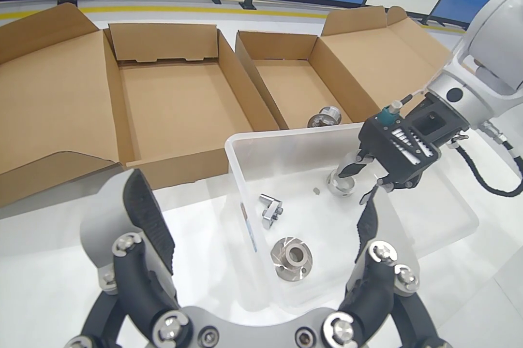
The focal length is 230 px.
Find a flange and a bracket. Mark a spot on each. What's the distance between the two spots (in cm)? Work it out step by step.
Flange: pixel (291, 259), depth: about 30.0 cm
Bracket: pixel (269, 208), depth: about 33.5 cm
Gap across the image: about 6.7 cm
Depth gap = 33.5 - 30.0 = 3.5 cm
Total distance = sqrt(gap across the image^2 + depth gap^2) = sqrt(6.7^2 + 3.5^2) = 7.6 cm
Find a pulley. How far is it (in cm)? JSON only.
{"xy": [325, 118], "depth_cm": 41.4}
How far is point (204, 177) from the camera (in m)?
0.354
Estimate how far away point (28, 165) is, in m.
0.211
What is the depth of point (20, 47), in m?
0.361
